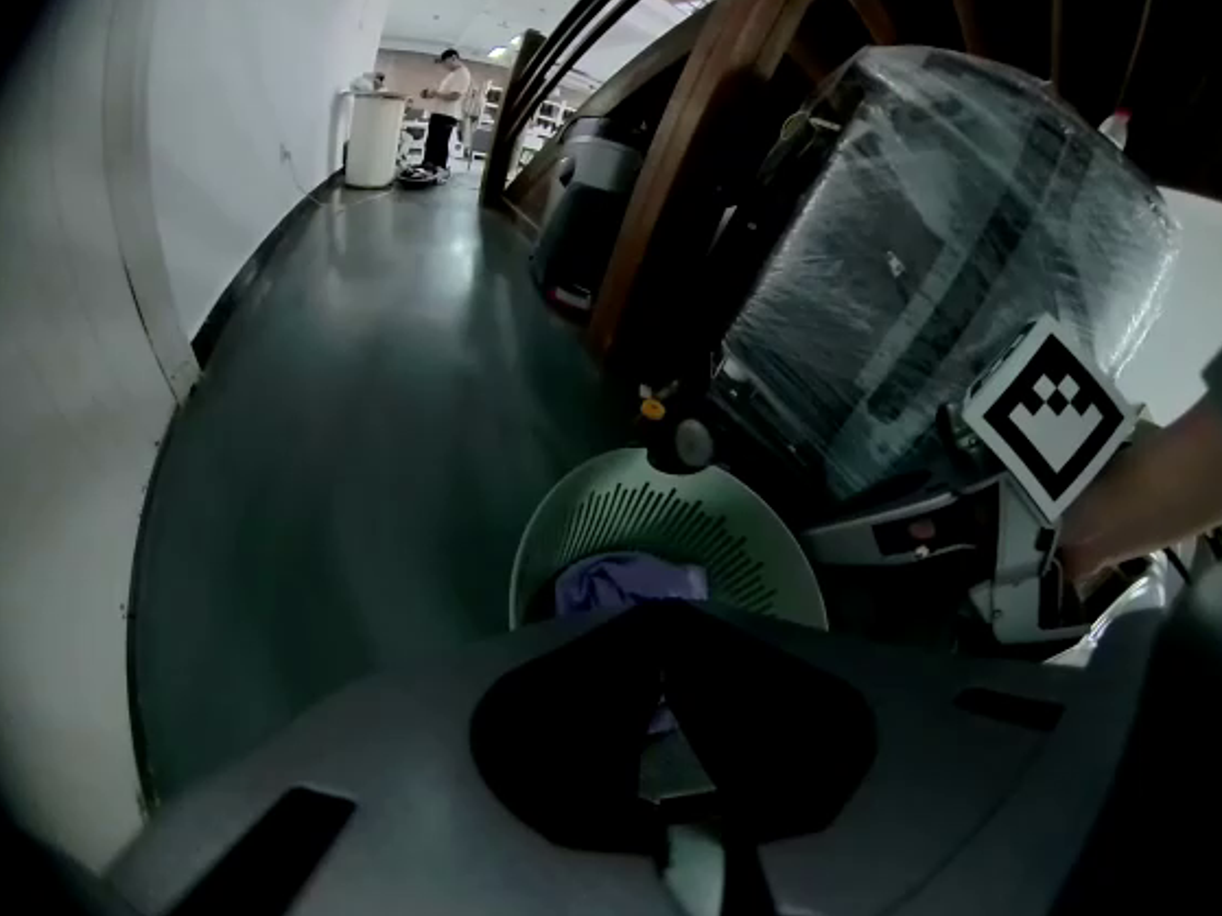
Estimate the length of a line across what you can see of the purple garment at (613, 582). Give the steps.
Actual span ≈ 23.3 cm
Opposite edges: (555, 591), (704, 569)
Span in the image = √((704 − 555)² + (591 − 569)²) = 151 px
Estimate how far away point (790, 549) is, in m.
0.389
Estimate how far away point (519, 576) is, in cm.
24.9
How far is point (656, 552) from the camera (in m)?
0.527
